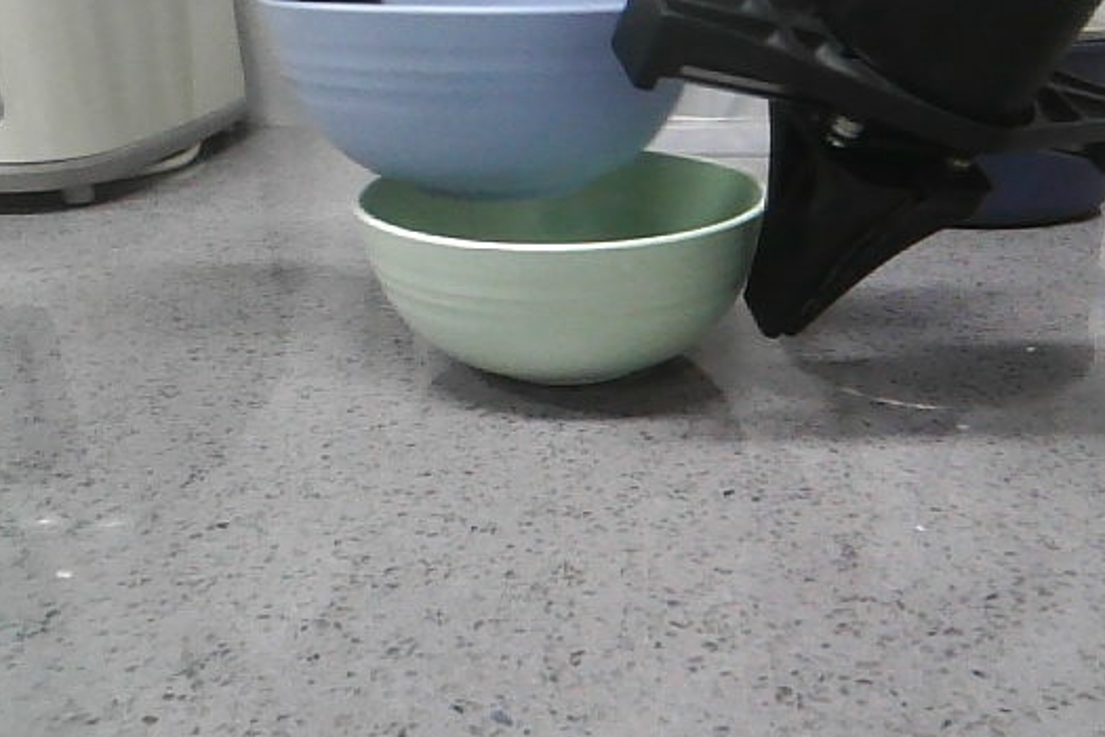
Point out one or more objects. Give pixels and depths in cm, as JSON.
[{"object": "blue saucepan", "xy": [1036, 184], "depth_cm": 48.8}]
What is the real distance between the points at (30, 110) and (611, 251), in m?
0.371
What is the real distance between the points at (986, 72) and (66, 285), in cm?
47.3
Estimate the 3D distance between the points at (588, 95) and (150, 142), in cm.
38.1
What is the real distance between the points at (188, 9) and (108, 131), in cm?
12.0
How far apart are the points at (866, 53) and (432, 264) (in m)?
0.126
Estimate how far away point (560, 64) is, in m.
0.270
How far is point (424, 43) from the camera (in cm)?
26.2
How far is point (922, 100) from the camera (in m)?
0.244
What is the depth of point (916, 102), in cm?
24.4
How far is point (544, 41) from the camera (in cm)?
26.5
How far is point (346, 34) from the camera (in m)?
0.267
